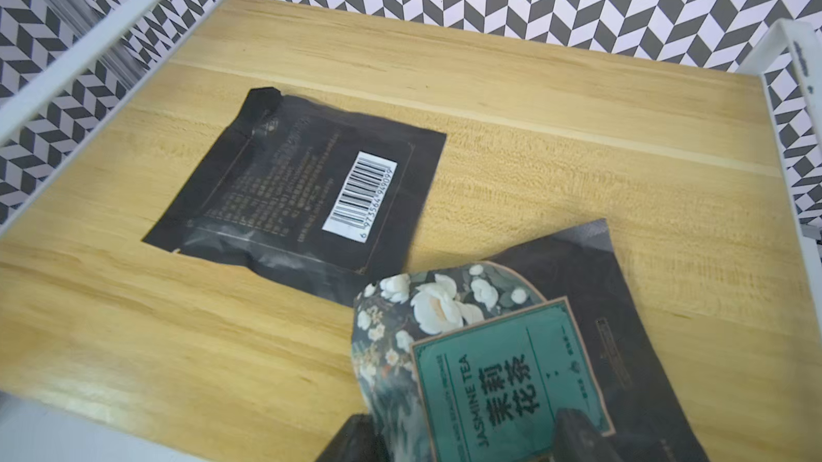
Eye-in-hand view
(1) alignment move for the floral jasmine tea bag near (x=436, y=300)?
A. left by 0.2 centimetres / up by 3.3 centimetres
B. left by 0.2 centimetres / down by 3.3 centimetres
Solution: A.
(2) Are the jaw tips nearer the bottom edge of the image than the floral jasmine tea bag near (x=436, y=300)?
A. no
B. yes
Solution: B.
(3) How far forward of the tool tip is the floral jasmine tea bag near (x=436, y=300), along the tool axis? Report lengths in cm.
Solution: 0.9 centimetres.
